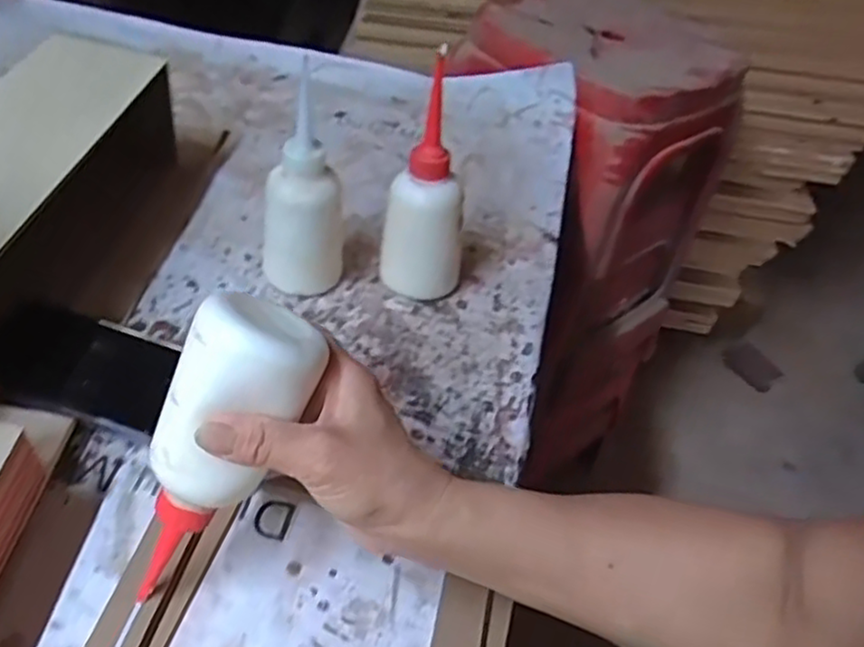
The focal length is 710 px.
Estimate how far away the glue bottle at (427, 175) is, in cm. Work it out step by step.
Edges: (444, 44), (422, 302)
Real size ≈ 18.8 cm
Size in the image = sqrt((444 - 422)^2 + (302 - 44)^2) = 259 px
Distance = focal length * real size / size in the image = 710 * 18.8 / 259 = 51.5 cm
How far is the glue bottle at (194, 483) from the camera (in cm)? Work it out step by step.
Edges: (251, 295), (142, 602)
Real size ≈ 15.9 cm
Size in the image = sqrt((251 - 142)^2 + (602 - 295)^2) = 326 px
Distance = focal length * real size / size in the image = 710 * 15.9 / 326 = 34.6 cm
